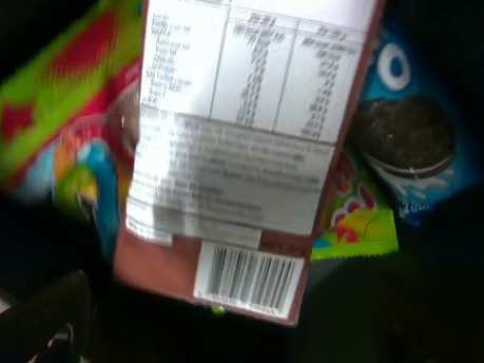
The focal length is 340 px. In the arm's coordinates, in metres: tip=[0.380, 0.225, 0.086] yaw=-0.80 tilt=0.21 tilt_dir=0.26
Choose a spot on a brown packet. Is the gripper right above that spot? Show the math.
Brown packet: at (249, 151)
Going straight down, the gripper lands at: (215, 247)
Offset right in the image ≈ 0.011 m
Offset up in the image ≈ 0.037 m
Image right, in the arm's axes = (cos(yaw), sin(yaw)) = (cos(-0.80), sin(-0.80)) = (0.697, -0.717)
Image up, in the arm's axes = (-sin(yaw), cos(yaw)) = (0.717, 0.697)
Move = offset right × image right + offset up × image up = 0.011 × (0.697, -0.717) + 0.037 × (0.717, 0.697) = (0.034, 0.018) m
Target = tip + move = (0.380, 0.225) + (0.034, 0.018) = (0.414, 0.243) m
Length of the move = √(0.034² + 0.018²) = 0.038 m
Lined up (within 0.02 m)? 0.038 ≥ 0.02, so no
